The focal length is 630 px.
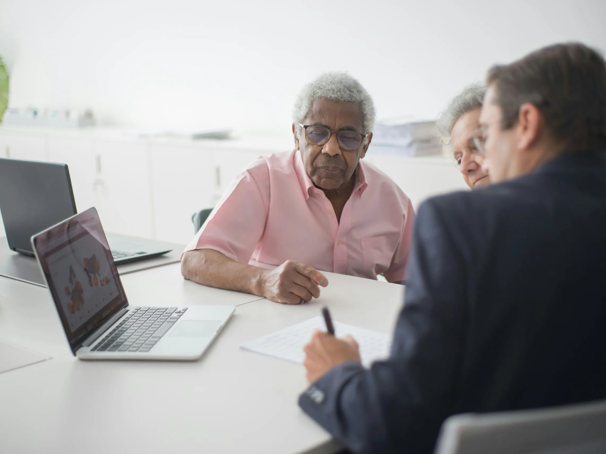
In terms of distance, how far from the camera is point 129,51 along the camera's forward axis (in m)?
4.80

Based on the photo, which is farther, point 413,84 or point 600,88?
point 413,84

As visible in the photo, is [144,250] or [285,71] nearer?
[144,250]

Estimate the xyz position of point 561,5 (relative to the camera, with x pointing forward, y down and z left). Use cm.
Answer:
(279, -99, -115)

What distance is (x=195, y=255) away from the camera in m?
1.86

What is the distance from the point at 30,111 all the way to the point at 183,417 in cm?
476

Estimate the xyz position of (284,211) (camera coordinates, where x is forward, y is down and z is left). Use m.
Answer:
(2.09, -0.05, 0.06)

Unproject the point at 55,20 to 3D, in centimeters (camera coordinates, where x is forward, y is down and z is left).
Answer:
(534, -176, 210)

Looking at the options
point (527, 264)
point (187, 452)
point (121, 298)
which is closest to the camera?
point (527, 264)

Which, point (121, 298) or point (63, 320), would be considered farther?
point (121, 298)

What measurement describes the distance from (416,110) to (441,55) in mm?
313

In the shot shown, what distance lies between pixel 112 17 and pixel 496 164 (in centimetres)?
456

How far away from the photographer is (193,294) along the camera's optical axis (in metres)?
1.74

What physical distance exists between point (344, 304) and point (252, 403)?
58cm

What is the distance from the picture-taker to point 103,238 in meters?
1.57

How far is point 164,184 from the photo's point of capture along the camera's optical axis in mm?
4022

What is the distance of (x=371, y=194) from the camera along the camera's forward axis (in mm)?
2187

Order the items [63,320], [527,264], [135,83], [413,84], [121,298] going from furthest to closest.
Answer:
[135,83] → [413,84] → [121,298] → [63,320] → [527,264]

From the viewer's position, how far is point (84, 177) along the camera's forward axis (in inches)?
178

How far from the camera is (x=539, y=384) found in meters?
0.79

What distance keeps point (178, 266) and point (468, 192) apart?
138 centimetres

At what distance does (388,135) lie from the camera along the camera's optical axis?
9.95 feet

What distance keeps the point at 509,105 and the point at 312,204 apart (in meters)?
1.26
